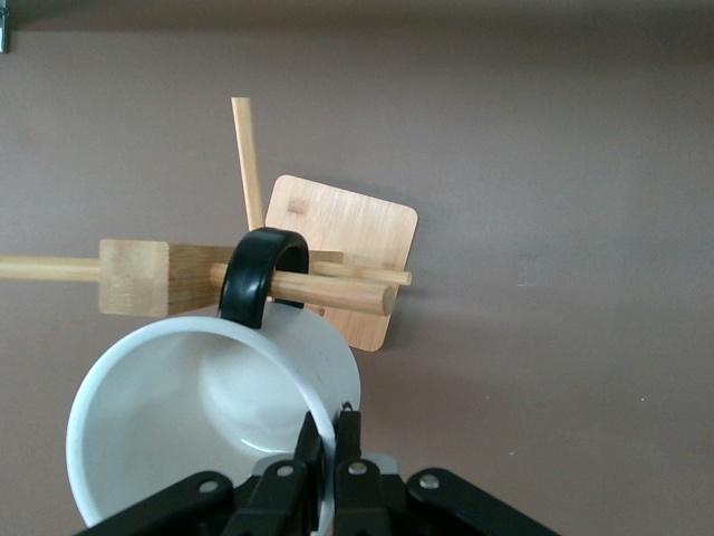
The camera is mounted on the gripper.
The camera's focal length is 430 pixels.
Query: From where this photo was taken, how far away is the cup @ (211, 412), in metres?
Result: 0.206 metres
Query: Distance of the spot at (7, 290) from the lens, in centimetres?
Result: 53.0 centimetres
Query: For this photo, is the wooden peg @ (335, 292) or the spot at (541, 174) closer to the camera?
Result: the wooden peg @ (335, 292)
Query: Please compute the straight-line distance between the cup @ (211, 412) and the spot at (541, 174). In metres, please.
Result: 0.392 metres
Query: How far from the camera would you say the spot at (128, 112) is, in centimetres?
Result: 50.3 centimetres
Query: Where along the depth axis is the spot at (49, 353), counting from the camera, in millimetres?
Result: 525 millimetres
